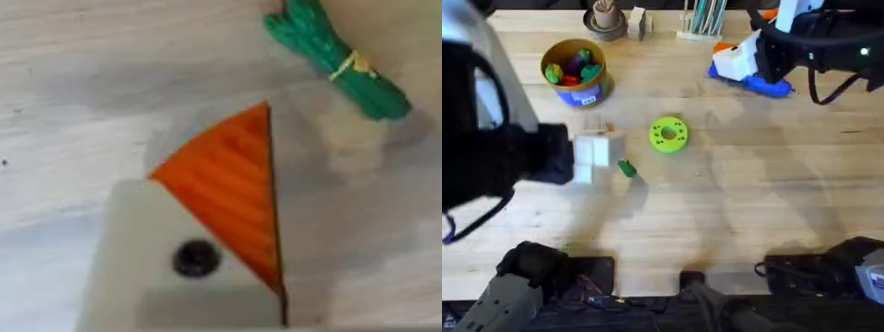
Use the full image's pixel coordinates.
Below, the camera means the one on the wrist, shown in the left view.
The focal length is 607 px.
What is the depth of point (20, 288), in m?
0.349
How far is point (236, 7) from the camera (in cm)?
38.5
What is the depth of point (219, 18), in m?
0.382
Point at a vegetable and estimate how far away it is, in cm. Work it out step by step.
Pixel: (336, 63)
Edges: (281, 4), (397, 119)
Size in pixels = √((397 - 281)² + (119 - 4)²) = 163 px
Actual size ≈ 10.1 cm
Depth = focal length × actual size / size in pixels = 607 × 10.1 / 163 = 37.6 cm
